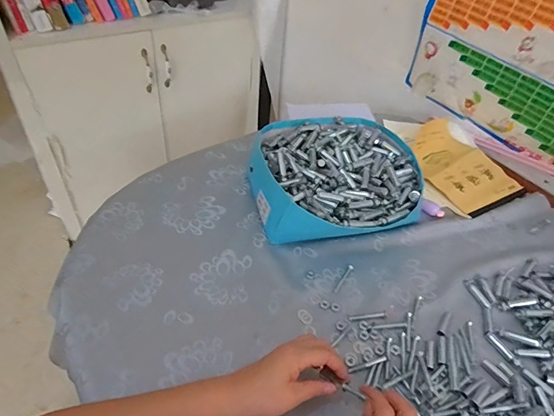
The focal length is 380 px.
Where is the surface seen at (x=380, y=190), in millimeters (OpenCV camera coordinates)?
(171, -29, 633)

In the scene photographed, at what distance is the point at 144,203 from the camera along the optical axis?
2.161 ft

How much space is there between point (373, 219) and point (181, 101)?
99.0 centimetres

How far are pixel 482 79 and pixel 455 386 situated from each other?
63.4 centimetres

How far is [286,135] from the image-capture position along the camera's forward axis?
71.3 centimetres

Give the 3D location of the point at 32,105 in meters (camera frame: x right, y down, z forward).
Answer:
(-0.701, -0.293, 1.097)

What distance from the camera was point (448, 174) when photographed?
30.19 inches

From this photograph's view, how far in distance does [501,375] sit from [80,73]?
47.65 inches

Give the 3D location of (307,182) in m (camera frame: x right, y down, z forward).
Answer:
(0.050, -0.041, 0.625)

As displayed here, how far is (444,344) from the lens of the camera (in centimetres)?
51.8

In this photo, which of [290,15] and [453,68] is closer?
[453,68]

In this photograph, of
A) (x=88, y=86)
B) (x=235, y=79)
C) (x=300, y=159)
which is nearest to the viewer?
(x=300, y=159)

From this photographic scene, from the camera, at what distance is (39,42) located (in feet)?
3.292

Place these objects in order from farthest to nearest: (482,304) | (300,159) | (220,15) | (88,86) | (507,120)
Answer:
(220,15) > (88,86) > (507,120) > (300,159) > (482,304)

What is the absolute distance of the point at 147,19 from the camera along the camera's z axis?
115.5 cm

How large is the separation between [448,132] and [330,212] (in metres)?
0.447

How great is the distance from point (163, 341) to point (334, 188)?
0.349 metres

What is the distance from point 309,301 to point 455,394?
0.702ft

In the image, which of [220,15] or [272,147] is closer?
[272,147]

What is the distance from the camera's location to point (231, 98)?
4.675ft

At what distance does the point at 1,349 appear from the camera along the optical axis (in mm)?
1190

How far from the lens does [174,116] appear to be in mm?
1376

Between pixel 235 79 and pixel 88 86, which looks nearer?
pixel 88 86
